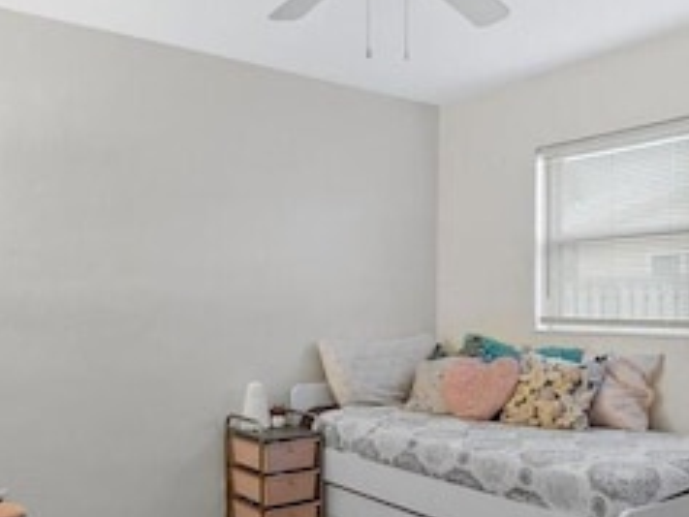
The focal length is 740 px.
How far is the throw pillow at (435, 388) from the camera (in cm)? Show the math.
Edge pixels: (452, 355), (428, 414)
Physical size ≈ 32.5 cm
Size in pixels = √((452 - 428)² + (414 - 355)²) = 64 px
Depth = focal length × physical size / size in pixels = 740 × 32.5 / 64 = 375.8 cm
